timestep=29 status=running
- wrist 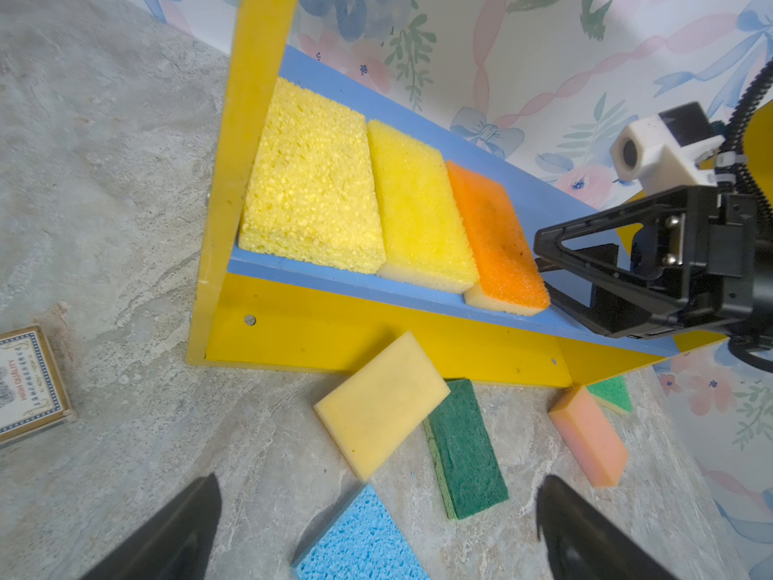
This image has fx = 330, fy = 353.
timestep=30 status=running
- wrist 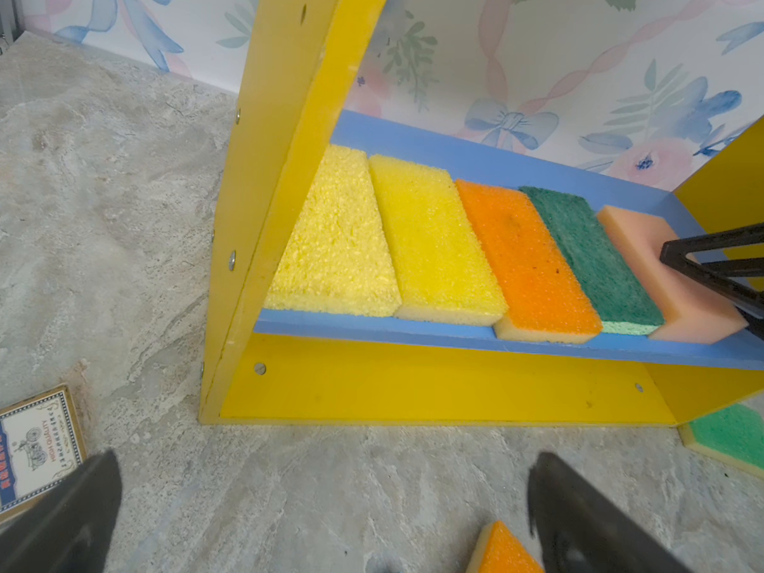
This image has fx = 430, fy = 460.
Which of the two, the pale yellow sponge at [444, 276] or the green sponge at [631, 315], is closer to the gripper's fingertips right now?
pale yellow sponge
